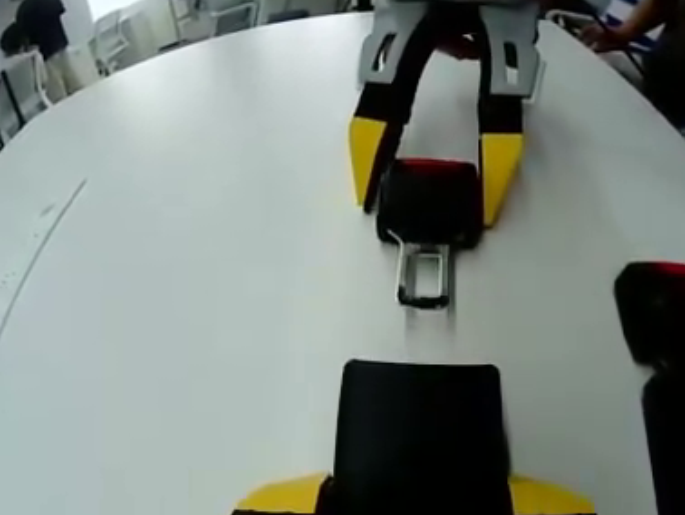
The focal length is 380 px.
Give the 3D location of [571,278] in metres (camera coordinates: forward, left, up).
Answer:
(0.158, -0.107, -0.008)

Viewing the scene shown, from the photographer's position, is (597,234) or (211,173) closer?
(597,234)

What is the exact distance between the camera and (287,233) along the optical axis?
20.3 centimetres

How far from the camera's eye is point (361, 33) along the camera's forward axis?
0.45 m

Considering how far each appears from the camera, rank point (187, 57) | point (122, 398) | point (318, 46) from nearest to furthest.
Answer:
point (122, 398)
point (318, 46)
point (187, 57)

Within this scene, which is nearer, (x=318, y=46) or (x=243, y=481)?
(x=243, y=481)

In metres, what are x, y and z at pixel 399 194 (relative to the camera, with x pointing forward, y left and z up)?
(0.176, -0.026, 0.029)

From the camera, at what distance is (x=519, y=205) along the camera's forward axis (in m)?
0.19

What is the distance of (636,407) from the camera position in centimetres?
11.1

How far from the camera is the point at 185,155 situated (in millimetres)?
286

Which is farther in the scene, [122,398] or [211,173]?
[211,173]

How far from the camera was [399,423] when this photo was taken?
0.313ft

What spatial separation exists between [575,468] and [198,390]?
15.5 cm

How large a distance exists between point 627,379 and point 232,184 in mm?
246

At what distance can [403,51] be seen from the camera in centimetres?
18.8

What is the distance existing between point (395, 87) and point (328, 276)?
0.350ft

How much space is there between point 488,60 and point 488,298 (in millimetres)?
128

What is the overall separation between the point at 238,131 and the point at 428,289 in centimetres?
21.3

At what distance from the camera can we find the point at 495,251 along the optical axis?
0.17 m

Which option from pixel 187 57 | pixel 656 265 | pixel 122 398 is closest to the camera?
pixel 656 265

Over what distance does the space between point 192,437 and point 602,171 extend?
0.910ft

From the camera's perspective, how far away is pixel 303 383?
0.15 metres

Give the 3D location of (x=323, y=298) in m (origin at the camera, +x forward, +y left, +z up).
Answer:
(0.172, 0.009, -0.018)
